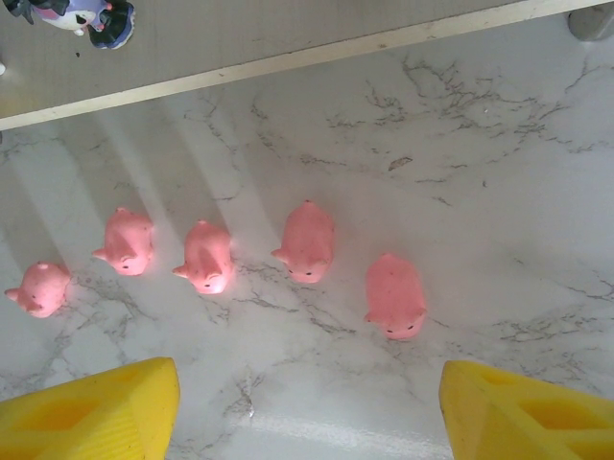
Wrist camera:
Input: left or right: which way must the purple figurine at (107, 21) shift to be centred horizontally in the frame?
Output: Right.
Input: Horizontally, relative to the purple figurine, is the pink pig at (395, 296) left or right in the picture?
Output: Right.
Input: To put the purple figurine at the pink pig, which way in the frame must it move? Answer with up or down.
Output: Down.
